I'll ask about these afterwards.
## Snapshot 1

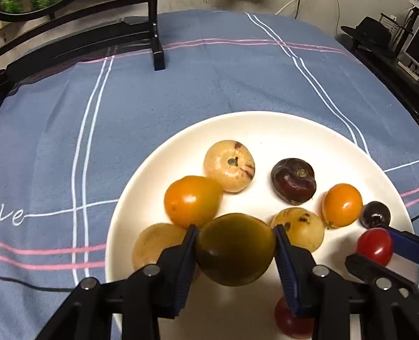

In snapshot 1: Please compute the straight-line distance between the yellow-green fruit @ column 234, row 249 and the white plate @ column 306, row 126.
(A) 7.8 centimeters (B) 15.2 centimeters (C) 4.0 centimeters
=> B
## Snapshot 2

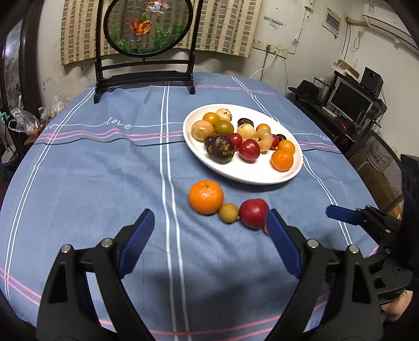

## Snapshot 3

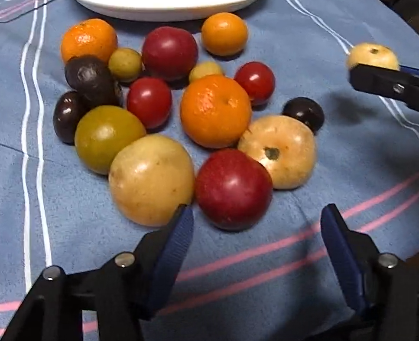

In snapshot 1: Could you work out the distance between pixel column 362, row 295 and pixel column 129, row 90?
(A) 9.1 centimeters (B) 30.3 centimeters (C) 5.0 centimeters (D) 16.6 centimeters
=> B
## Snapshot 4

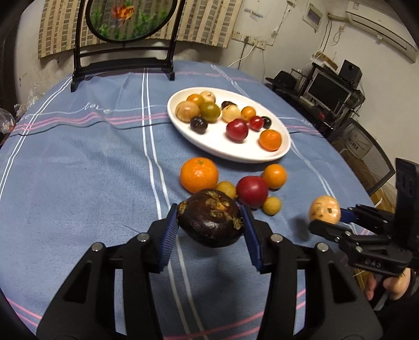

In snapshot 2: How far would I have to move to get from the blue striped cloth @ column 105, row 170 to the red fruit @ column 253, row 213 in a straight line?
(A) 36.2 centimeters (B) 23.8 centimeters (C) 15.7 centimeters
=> B
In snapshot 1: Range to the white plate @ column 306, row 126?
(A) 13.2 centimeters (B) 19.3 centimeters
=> B
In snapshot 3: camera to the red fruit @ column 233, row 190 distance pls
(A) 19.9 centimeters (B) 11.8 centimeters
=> B
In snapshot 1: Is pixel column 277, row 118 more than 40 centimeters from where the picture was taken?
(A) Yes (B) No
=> B
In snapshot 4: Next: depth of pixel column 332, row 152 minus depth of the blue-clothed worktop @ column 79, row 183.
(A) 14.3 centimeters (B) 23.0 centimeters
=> B
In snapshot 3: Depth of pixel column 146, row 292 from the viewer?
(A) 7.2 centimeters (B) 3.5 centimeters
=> A
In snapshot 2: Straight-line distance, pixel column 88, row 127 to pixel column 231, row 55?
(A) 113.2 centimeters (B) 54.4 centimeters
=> A
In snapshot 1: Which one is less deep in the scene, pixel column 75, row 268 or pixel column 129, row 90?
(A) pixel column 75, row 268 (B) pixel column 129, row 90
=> A
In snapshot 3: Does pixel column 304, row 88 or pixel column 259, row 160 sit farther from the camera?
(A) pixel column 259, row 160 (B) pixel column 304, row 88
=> B
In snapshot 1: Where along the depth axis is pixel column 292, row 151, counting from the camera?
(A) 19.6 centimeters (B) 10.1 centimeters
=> A
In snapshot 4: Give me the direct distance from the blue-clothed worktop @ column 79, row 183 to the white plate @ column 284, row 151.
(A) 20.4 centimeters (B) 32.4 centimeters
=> B
